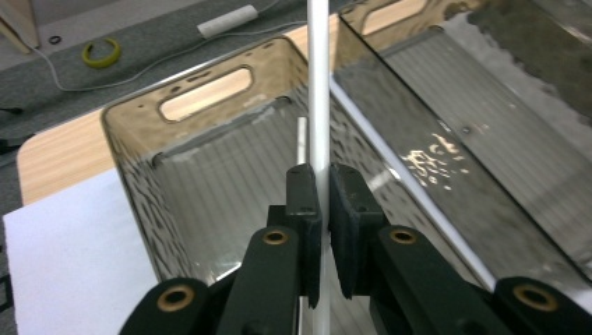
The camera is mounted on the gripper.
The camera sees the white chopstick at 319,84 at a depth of 91 millimetres.
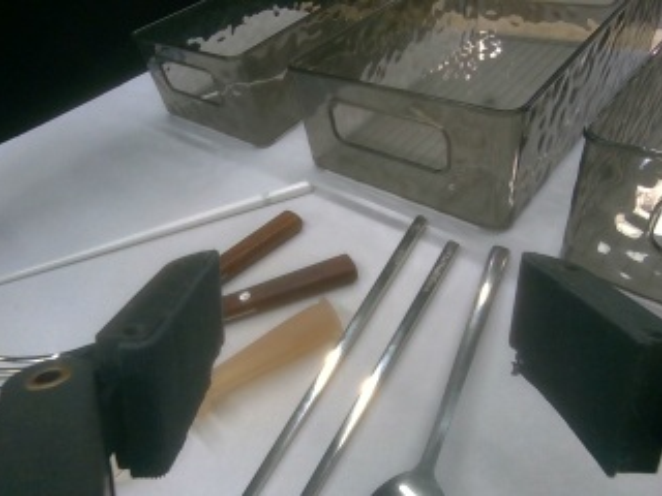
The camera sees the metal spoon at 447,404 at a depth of 187 millimetres.
